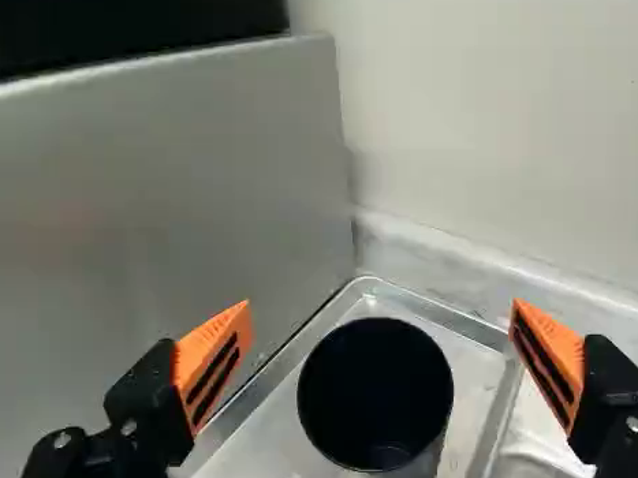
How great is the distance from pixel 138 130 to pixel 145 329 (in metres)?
0.14

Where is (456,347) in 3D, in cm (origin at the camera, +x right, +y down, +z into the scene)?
(16.4, 13.1, 37.0)

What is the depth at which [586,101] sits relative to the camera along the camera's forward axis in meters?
0.24

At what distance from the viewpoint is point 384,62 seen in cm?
34.6

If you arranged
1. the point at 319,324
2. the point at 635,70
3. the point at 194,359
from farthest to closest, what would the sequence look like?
the point at 319,324 → the point at 635,70 → the point at 194,359

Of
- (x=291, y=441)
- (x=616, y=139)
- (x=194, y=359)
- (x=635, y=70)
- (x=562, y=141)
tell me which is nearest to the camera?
(x=194, y=359)

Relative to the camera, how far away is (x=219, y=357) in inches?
6.16

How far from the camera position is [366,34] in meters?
0.34

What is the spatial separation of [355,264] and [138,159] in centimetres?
30.2

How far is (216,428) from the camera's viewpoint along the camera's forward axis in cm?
33.1

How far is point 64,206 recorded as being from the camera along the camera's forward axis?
0.20 m

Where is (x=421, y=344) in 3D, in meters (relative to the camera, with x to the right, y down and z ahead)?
(0.065, 0.068, 0.201)

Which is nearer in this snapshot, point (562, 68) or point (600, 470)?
point (600, 470)

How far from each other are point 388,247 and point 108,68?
34.2 centimetres

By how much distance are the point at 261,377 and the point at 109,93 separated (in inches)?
11.29

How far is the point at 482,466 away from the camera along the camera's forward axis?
0.884ft

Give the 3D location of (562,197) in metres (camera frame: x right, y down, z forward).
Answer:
(0.241, -0.042, 0.288)

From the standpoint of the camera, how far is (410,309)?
425mm

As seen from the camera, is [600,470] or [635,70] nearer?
[600,470]

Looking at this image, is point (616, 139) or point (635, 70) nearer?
point (635, 70)

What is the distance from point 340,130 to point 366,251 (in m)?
0.19

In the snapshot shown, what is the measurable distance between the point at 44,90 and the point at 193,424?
165mm

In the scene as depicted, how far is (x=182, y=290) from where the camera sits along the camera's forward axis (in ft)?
0.87
